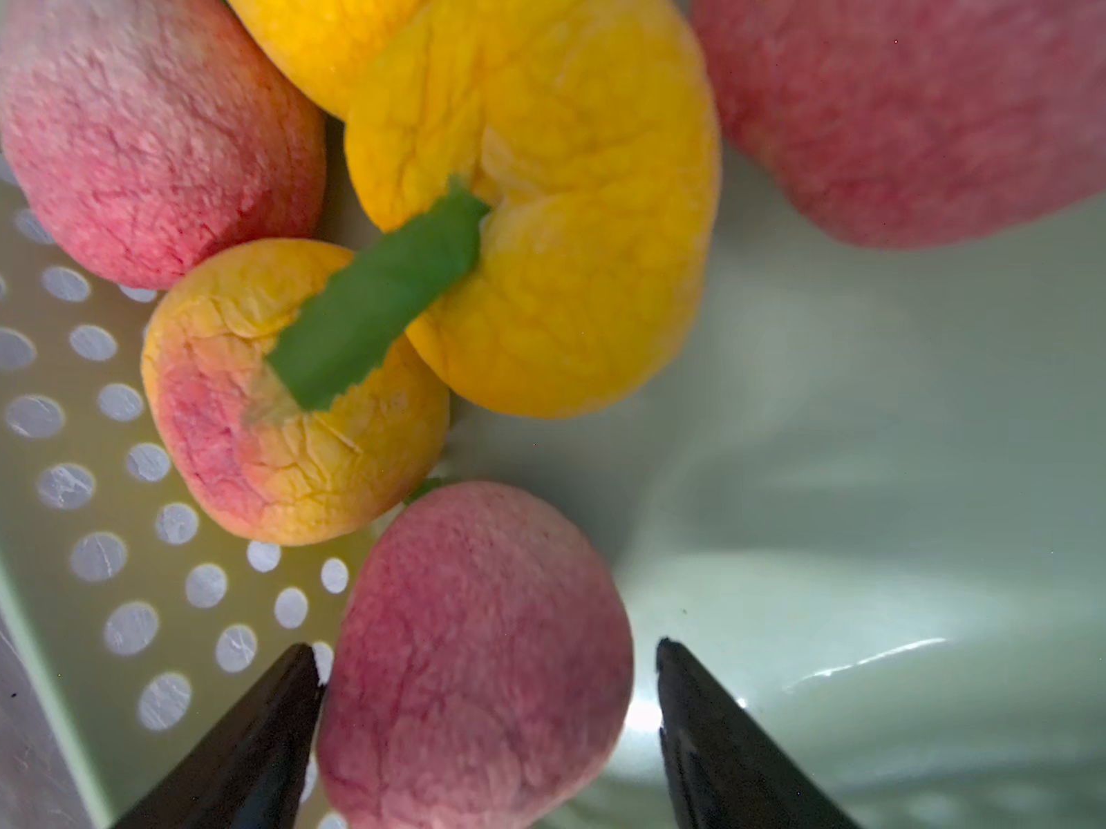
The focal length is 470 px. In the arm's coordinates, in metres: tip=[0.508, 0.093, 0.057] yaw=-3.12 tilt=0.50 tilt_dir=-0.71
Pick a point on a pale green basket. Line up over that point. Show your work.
Pale green basket: pixel (866, 502)
Going straight down, the gripper lands at: (488, 670)
Offset right in the image ≈ 0.072 m
Offset up in the image ≈ 0.030 m
Image right, in the arm's axes = (cos(yaw), sin(yaw)) = (cos(-3.12), sin(-3.12)) = (-1.000, -0.022)
Image up, in the arm's axes = (-sin(yaw), cos(yaw)) = (0.022, -1.000)
Move = offset right × image right + offset up × image up = 0.072 × (-1.000, -0.022) + 0.030 × (0.022, -1.000) = (-0.071, -0.032) m
Goal = tip + move = (0.508, 0.093) + (-0.071, -0.032) = (0.437, 0.061) m
Distance to move = √((-0.071)² + (-0.032)²) = 0.078 m
Lined up already (within 0.02 m)? 0.078 ≥ 0.02, so no
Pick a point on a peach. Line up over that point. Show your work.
Peach: pixel (165, 142)
Going straight down, the gripper lands at: (488, 670)
Offset right in the image ≈ -0.058 m
Offset up in the image ≈ 0.096 m
Image right, in the arm's axes = (cos(yaw), sin(yaw)) = (cos(-3.12), sin(-3.12)) = (-1.000, -0.022)
Image up, in the arm's axes = (-sin(yaw), cos(yaw)) = (0.022, -1.000)
Move = offset right × image right + offset up × image up = -0.058 × (-1.000, -0.022) + 0.096 × (0.022, -1.000) = (0.060, -0.095) m
Goal = tip + move = (0.508, 0.093) + (0.060, -0.095) = (0.568, -0.002) m
Distance to move = √(0.060² + (-0.095)²) = 0.112 m
Lined up already (within 0.02 m)? 0.112 ≥ 0.02, so no
